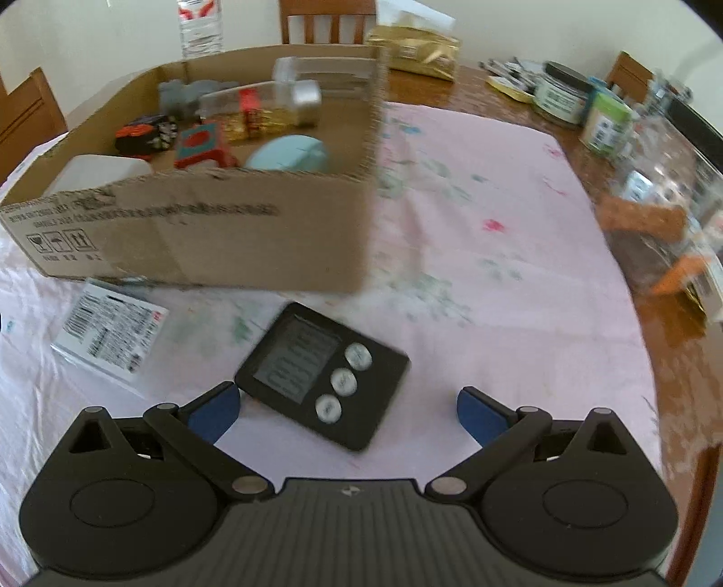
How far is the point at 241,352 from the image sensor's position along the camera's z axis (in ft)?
0.53

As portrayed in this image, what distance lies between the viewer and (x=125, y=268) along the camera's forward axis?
0.16 meters

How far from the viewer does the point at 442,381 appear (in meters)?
0.15

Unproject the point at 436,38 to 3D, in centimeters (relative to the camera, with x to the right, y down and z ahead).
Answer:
(11.7, -36.6, 33.1)

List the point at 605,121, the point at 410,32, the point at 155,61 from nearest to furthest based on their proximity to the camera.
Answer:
the point at 605,121, the point at 410,32, the point at 155,61

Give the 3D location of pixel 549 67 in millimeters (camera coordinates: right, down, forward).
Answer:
(255, -311, 287)

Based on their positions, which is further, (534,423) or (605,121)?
(605,121)

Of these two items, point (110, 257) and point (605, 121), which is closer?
point (110, 257)

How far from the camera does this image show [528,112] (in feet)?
1.12

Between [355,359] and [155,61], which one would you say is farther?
[155,61]

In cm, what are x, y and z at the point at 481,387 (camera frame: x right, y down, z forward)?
(6.5, 3.8, 15.4)

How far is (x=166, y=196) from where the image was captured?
0.12 m

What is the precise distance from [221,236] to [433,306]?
0.369ft

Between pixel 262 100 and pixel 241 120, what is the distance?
0.02 meters

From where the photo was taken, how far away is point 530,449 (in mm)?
69

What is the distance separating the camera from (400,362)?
0.15 m

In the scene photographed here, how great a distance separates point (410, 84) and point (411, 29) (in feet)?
0.34

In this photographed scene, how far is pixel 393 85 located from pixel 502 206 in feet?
0.81

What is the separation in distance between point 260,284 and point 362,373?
0.07 m

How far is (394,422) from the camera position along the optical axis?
0.14 metres

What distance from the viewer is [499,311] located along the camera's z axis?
0.18 meters

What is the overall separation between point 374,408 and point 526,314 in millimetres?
106

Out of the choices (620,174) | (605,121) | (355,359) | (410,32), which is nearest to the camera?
(355,359)
